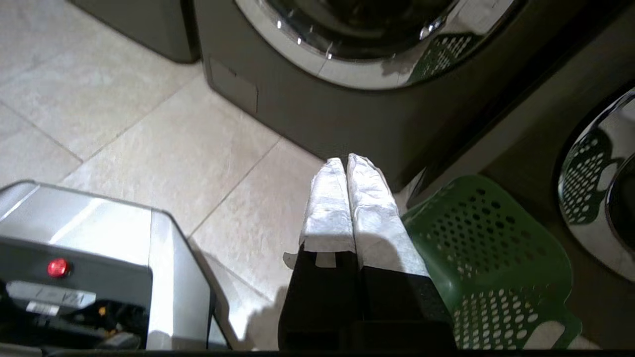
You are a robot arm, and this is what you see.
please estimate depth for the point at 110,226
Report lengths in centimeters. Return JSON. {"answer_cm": 51.3}
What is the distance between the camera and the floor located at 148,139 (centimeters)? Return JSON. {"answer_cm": 87.3}
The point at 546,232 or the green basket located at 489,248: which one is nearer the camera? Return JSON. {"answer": "point at 546,232"}
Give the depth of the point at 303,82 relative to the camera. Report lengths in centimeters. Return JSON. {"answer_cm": 72.1}
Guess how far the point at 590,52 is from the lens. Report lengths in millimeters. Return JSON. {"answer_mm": 408}
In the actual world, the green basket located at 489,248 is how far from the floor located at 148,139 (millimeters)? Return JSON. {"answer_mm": 886}
